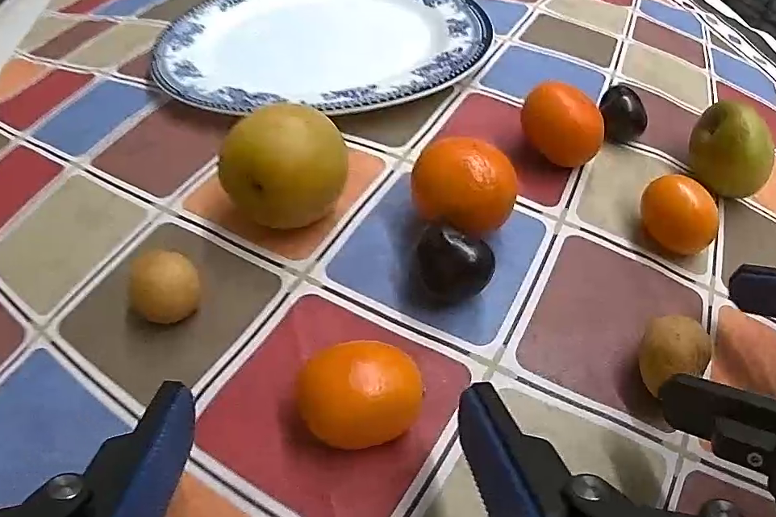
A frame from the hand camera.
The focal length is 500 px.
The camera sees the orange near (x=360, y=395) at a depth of 12.7cm.
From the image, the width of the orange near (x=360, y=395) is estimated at 3.6cm.
